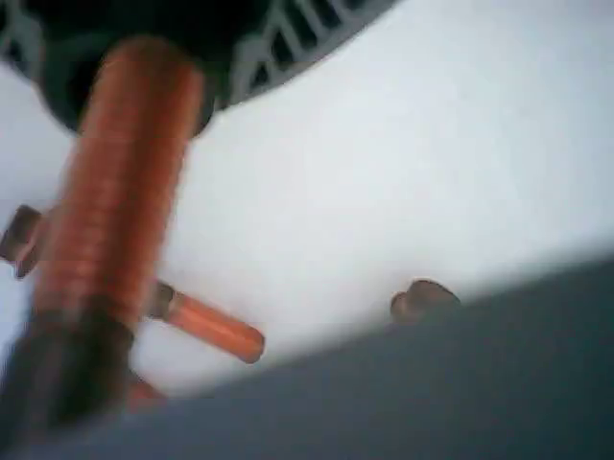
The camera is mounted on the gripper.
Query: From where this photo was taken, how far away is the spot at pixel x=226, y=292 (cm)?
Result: 25.6cm
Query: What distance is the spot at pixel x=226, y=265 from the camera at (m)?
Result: 0.265m
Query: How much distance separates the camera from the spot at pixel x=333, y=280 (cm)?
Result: 26.0cm
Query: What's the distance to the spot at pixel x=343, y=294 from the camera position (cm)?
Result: 25.6cm
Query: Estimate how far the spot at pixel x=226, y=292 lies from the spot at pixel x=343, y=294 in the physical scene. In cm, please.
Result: 6.9cm
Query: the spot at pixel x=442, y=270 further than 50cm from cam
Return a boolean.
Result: False
